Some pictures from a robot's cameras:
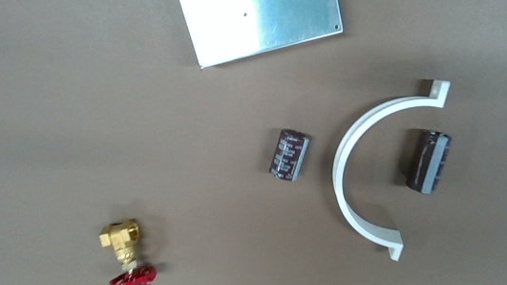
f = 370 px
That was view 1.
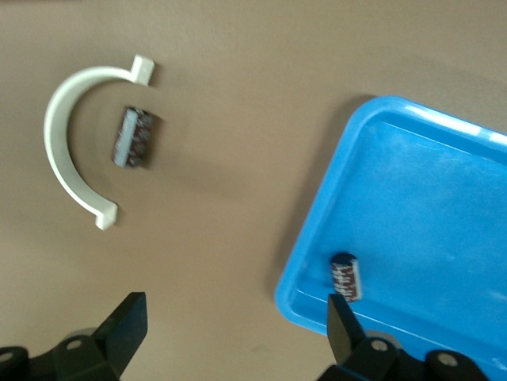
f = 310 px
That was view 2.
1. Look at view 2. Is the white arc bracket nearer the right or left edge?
left
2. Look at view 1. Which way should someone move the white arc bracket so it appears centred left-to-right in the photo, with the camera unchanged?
left
